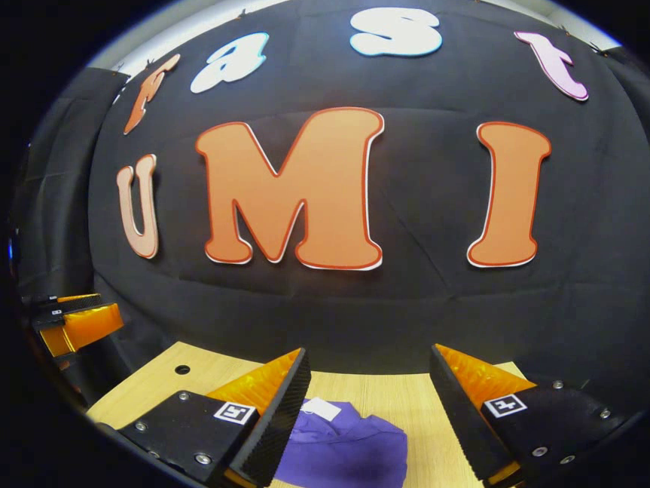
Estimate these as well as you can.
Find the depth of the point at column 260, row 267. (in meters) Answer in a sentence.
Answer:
The camera's distance to the point at column 260, row 267 comes out to 0.458 metres.
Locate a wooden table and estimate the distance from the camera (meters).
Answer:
column 404, row 399, 0.445 metres
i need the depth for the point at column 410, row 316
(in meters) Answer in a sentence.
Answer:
The estimated depth of the point at column 410, row 316 from the camera is 0.437 metres.
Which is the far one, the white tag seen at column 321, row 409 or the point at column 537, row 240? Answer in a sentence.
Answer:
Given the white tag seen at column 321, row 409 and the point at column 537, row 240, the farther one from the lens is the white tag seen at column 321, row 409.
